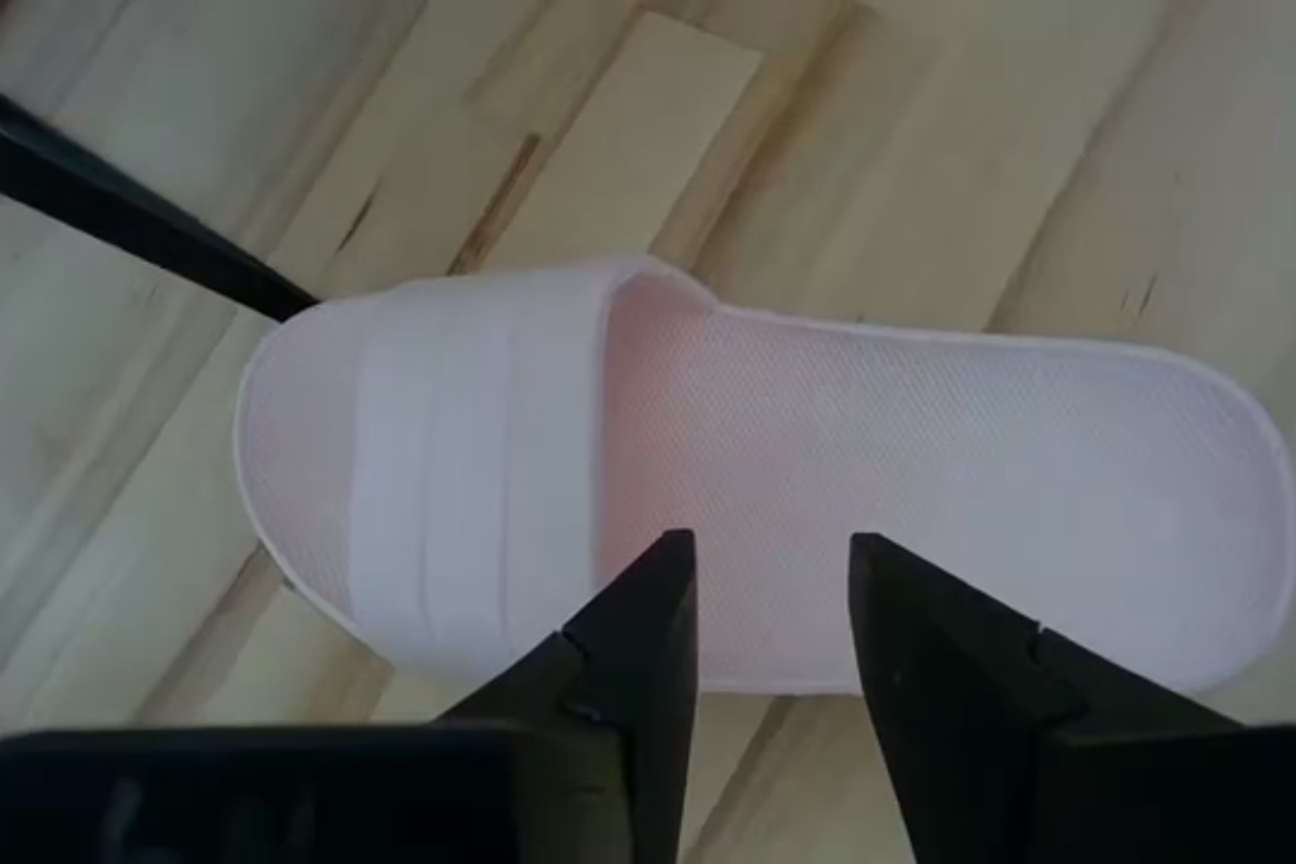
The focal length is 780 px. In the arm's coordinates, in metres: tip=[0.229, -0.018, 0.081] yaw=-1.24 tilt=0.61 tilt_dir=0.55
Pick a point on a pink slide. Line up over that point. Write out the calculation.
Pink slide: at (502, 421)
Going straight down, the gripper lands at: (795, 596)
Error right in the picture ≈ -0.056 m
Error up in the picture ≈ 0.034 m
Picture right, in the arm's axes = (cos(yaw), sin(yaw)) = (cos(-1.24), sin(-1.24)) = (0.325, -0.946)
Picture up, in the arm's axes = (-sin(yaw), cos(yaw)) = (0.946, 0.325)
Move = error right × picture right + error up × picture up = -0.056 × (0.325, -0.946) + 0.034 × (0.946, 0.325) = (0.014, 0.064) m
Target = tip + move = (0.229, -0.018) + (0.014, 0.064) = (0.243, 0.046) m
Length of the move = √(0.014² + 0.064²) = 0.066 m
Lined up before the move (within 0.02 m)? 0.066 ≥ 0.02, so no
